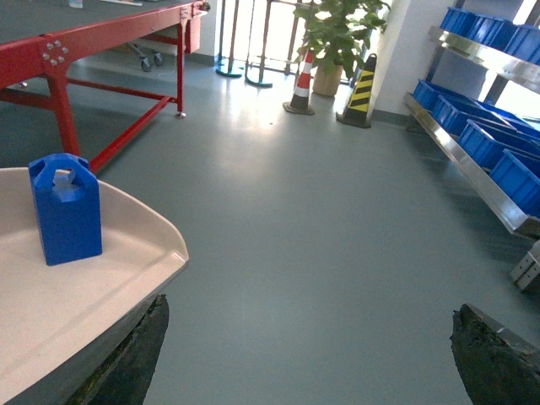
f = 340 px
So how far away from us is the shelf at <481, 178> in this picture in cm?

192.6 cm

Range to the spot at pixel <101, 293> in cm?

27.7 cm

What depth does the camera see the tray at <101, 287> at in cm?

28.3 cm

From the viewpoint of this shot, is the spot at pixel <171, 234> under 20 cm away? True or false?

false

